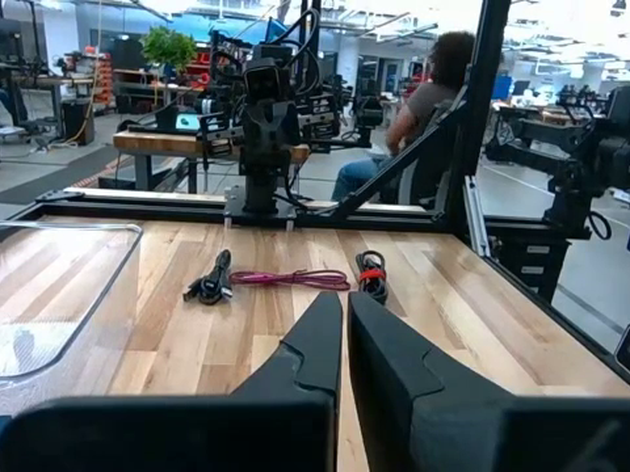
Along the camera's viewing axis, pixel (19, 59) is four thousand five hundred twenty millimetres out.
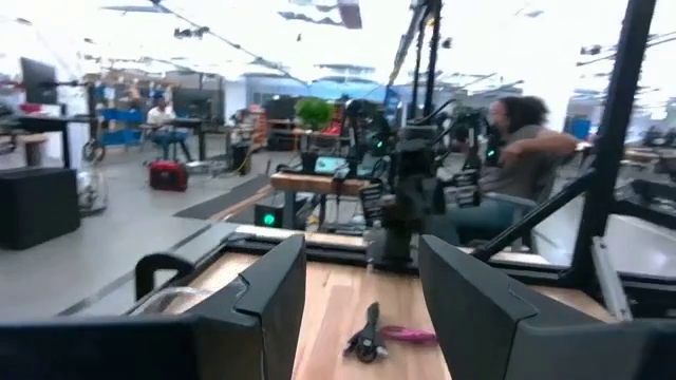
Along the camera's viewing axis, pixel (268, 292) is sixty-seven millimetres out.
